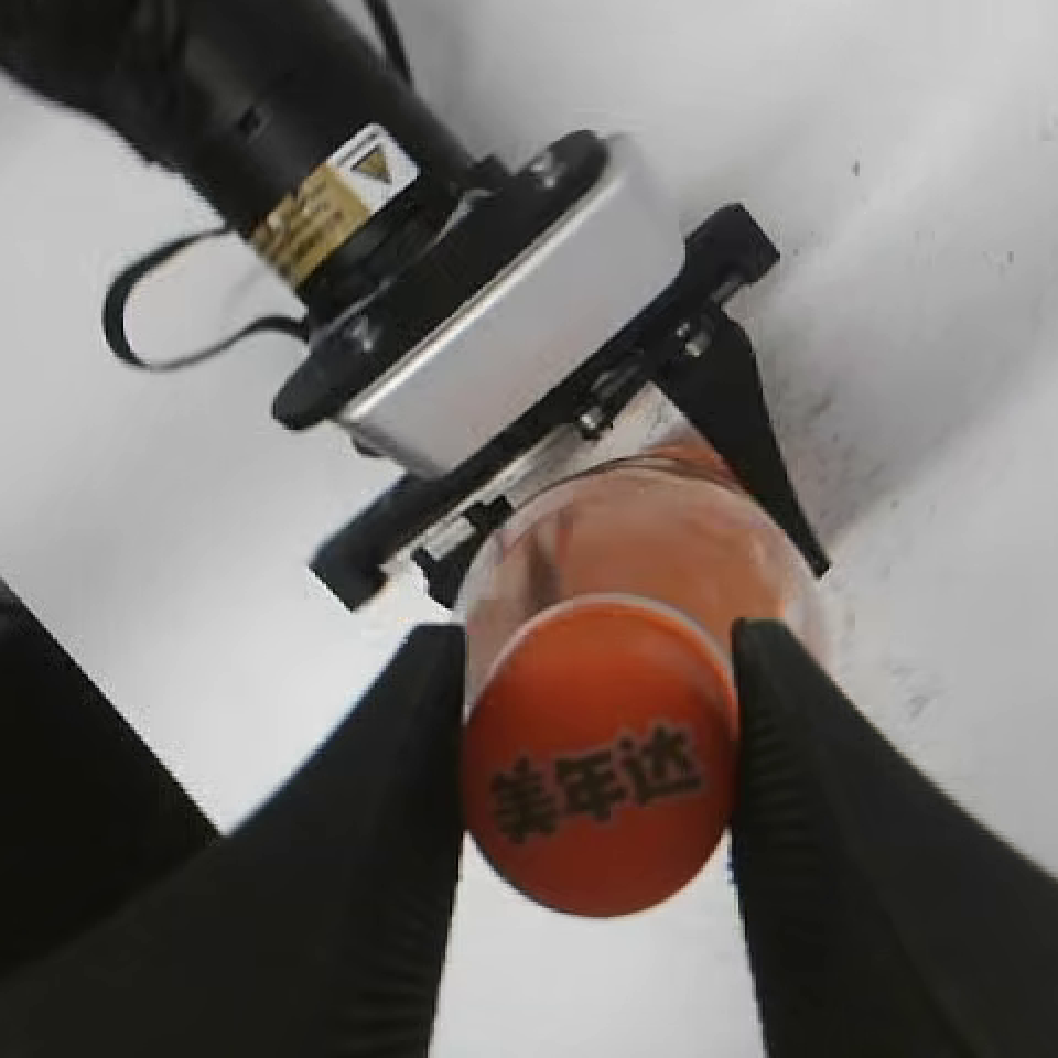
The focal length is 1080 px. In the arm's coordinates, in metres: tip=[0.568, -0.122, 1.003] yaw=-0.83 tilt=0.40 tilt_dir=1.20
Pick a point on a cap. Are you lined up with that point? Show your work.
Cap: at (596, 785)
Spot straight below the gripper: (603, 716)
Gap right in the image ≈ 0.003 m
Gap up in the image ≈ -0.001 m
Image right, in the arm's axes = (cos(yaw), sin(yaw)) = (cos(-0.83), sin(-0.83)) = (0.675, -0.738)
Image up, in the arm's axes = (-sin(yaw), cos(yaw)) = (0.738, 0.675)
Move = gap right * image right + gap up * image up = 0.003 * (0.675, -0.738) + (-0.001) * (0.738, 0.675) = (0.001, -0.003) m
New position = tip + move = (0.568, -0.122) + (0.001, -0.003) = (0.569, -0.125) m
Length of the move = sqrt(0.001^2 + (-0.003)^2) = 0.003 m
Lined up (within 0.02 m)? 0.003 < 0.02, so yes
